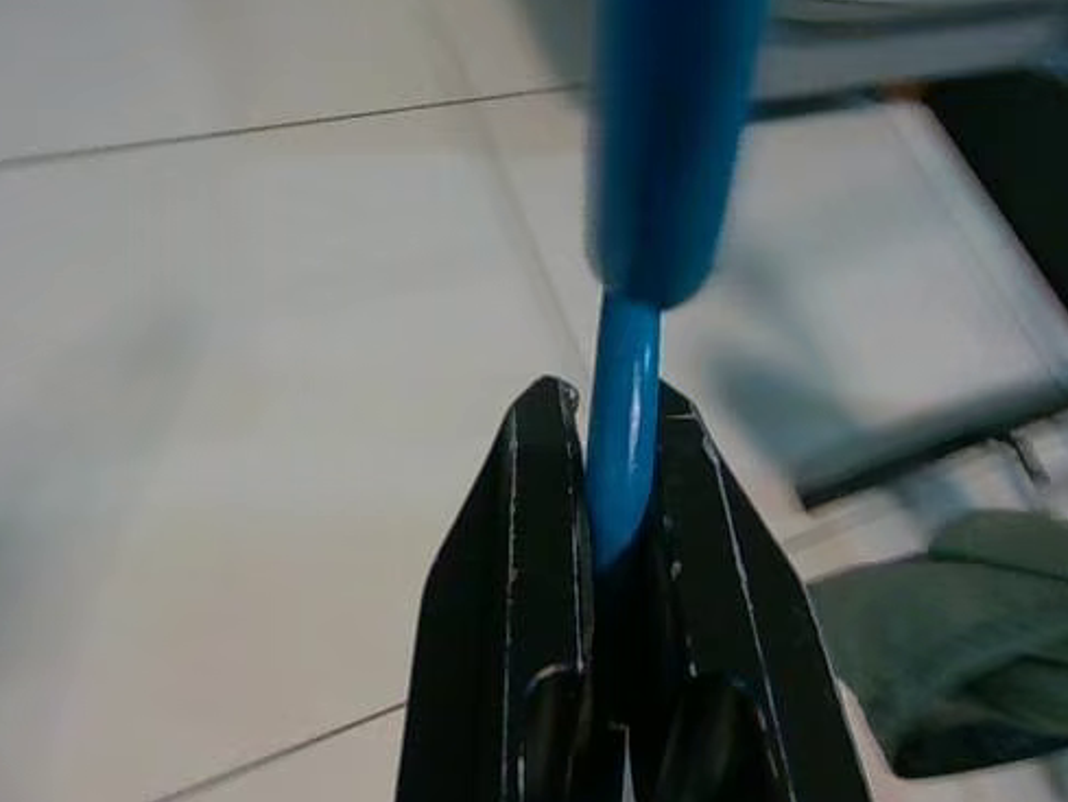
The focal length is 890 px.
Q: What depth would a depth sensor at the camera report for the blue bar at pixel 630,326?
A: 80mm
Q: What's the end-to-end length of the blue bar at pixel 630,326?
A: 23mm
